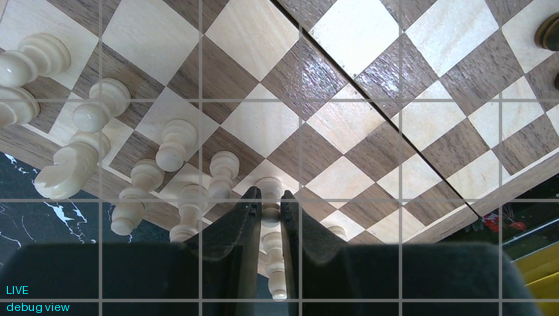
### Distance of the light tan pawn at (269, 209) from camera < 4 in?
no

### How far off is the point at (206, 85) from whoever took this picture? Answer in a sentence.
The point at (206, 85) sits about 5.1 in away.

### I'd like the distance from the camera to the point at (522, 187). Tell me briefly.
Around 7.0 in.

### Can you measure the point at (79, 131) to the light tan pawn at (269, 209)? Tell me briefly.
Straight line: 3.9 in.

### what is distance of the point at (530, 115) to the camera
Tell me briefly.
5.8 in.

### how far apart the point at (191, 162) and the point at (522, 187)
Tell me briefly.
Approximately 8.1 in.

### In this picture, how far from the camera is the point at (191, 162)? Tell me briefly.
6.1 in, roughly.

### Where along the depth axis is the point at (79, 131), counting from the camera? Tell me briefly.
Around 5.3 in.

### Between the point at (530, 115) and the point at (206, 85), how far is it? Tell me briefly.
Around 6.6 in, point to point.

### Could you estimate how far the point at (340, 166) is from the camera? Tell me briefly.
Depth: 6.3 in.

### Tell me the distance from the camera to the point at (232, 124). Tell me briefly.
Maybe 5.6 in.

